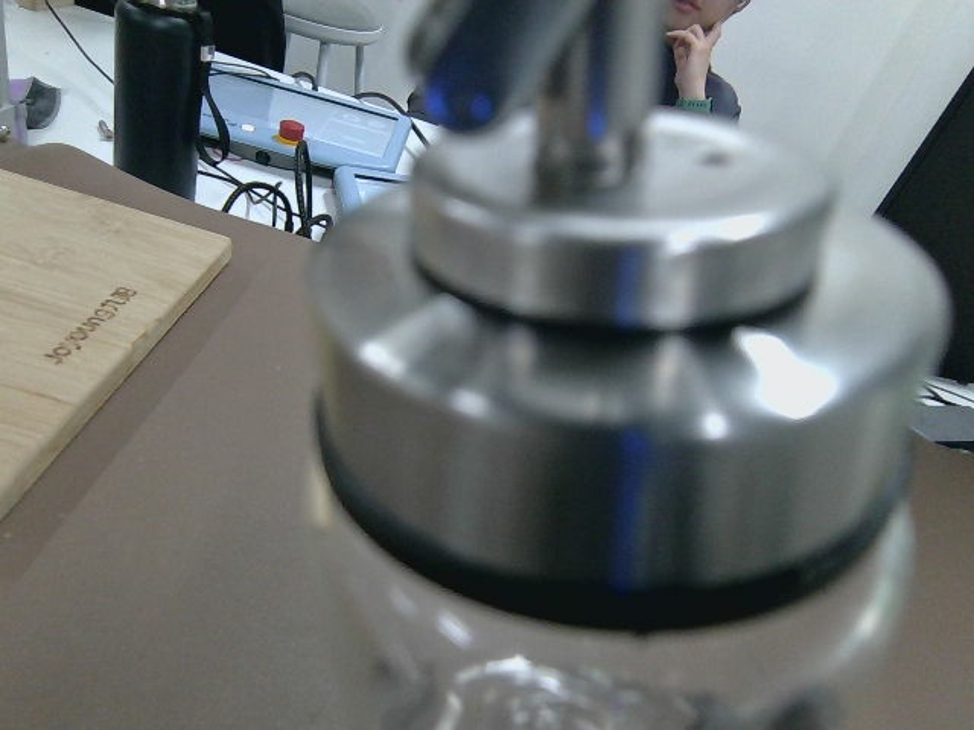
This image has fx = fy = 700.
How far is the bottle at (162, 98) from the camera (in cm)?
56.3
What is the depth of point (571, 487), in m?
0.246
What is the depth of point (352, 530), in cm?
28.2
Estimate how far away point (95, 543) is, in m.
0.269
